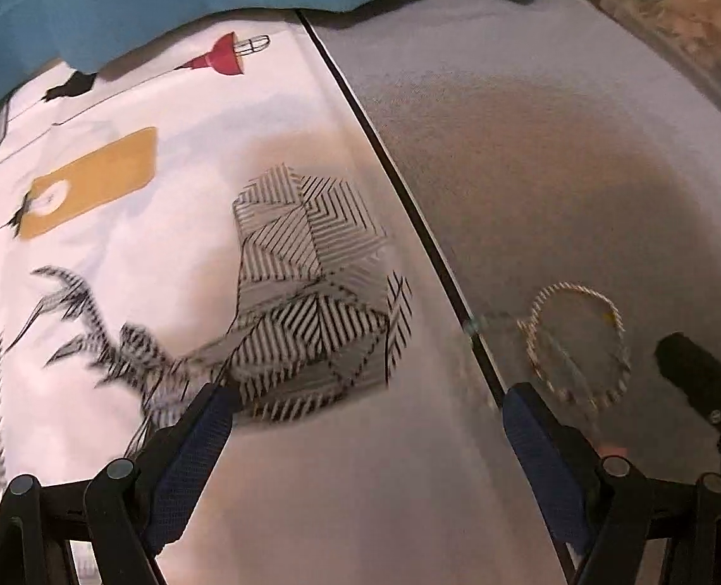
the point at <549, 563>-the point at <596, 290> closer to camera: the point at <549, 563>
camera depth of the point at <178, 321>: 156 mm
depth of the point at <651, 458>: 120 mm
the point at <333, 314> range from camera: 155 mm
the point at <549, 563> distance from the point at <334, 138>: 225 mm
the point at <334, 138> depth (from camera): 200 mm
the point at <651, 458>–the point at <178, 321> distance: 214 mm
